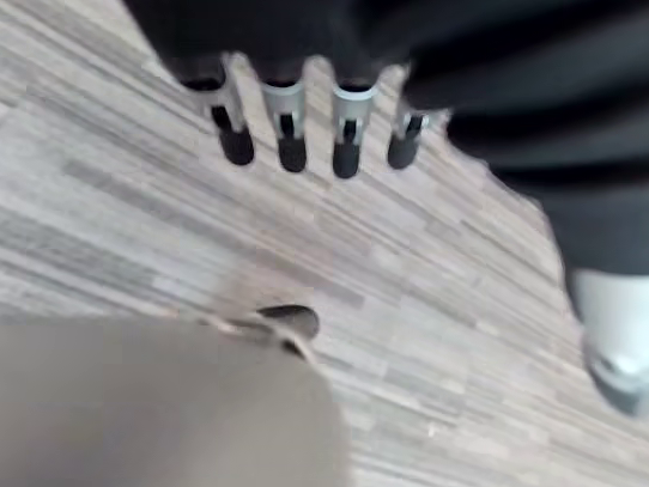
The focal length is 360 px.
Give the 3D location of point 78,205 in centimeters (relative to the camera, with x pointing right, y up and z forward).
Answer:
(-36.8, 5.8, 56.5)

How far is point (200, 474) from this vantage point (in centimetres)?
12.0

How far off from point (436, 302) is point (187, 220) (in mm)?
552

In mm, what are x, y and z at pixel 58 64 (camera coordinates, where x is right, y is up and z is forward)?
(-408, 276, 577)

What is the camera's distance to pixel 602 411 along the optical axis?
3.340ft

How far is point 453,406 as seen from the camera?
795 millimetres

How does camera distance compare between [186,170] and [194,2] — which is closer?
[194,2]

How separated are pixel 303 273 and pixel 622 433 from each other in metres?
1.116

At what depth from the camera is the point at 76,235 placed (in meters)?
0.559

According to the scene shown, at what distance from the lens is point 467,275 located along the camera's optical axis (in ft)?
2.853

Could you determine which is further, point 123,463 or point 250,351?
point 250,351

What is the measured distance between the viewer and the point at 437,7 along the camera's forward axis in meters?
0.062

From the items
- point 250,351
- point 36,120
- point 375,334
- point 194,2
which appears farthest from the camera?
point 375,334

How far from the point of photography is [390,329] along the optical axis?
75.4 cm

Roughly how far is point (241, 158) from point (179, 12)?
0.120m

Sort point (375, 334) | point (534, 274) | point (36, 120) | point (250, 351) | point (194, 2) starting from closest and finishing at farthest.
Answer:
point (194, 2), point (250, 351), point (36, 120), point (375, 334), point (534, 274)

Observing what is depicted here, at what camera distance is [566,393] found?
0.964m

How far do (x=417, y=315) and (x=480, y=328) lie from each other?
19.7 centimetres

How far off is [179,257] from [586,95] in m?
0.604

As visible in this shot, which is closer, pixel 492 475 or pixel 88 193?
pixel 88 193

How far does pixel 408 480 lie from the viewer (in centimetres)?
72.2

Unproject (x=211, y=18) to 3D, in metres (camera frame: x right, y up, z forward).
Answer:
(-0.021, 0.041, 0.068)

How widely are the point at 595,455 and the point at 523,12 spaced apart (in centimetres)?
131.5
